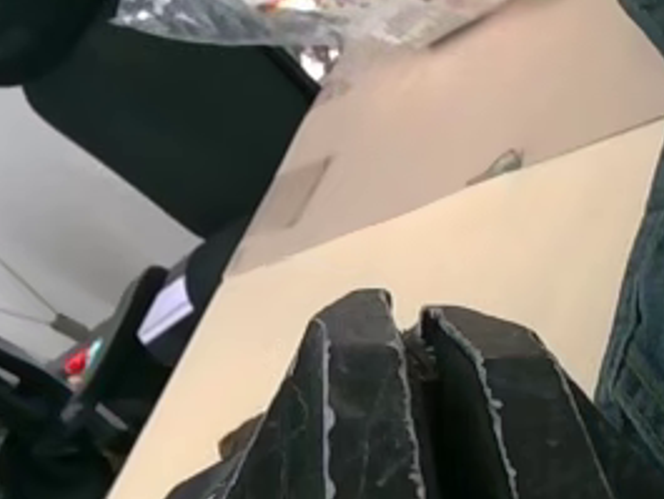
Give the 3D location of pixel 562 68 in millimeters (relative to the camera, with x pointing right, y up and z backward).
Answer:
(104, 81, -438)

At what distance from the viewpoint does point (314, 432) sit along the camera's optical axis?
0.227ft

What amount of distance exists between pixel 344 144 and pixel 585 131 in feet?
0.90

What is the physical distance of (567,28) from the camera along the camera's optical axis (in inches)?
17.95

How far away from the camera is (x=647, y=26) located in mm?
337

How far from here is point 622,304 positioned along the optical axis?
298 mm

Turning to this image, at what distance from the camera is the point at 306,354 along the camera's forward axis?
0.258 ft

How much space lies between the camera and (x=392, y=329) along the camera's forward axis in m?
0.08

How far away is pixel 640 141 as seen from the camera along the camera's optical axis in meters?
0.35

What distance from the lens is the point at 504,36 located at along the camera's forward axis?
1.698ft

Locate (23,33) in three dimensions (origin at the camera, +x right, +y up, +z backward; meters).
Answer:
(-0.295, 0.207, -0.936)

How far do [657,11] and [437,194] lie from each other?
17.0cm

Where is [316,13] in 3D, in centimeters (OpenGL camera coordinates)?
(-0.8, 13.7, -56.7)

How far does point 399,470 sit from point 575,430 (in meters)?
0.01

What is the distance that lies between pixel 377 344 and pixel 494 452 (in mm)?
13

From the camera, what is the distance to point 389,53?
57.9 centimetres

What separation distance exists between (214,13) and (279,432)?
0.58 meters
